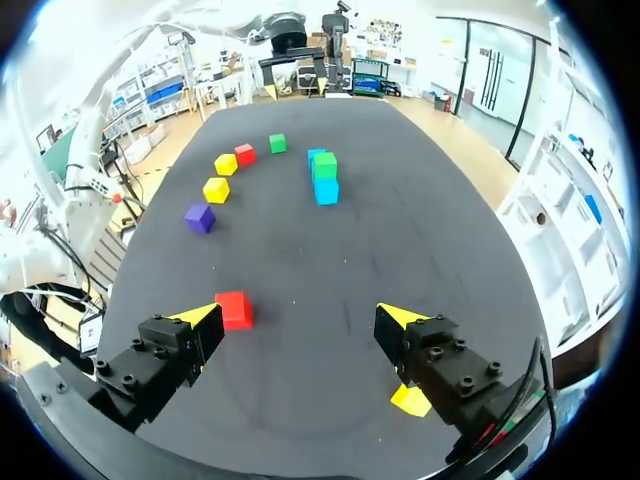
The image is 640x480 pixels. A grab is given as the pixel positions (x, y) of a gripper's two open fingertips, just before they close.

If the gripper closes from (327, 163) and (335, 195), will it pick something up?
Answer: Yes

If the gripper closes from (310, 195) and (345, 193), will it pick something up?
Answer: No

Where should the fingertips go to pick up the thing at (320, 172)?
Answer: [[307, 180], [342, 178]]

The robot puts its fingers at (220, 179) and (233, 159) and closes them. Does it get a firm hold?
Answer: Yes

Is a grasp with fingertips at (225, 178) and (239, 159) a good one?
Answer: No

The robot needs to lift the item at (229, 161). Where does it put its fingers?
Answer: [[213, 170], [240, 169]]

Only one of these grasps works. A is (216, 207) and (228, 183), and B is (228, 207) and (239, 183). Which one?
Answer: A

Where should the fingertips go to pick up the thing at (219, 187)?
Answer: [[197, 202], [240, 189]]

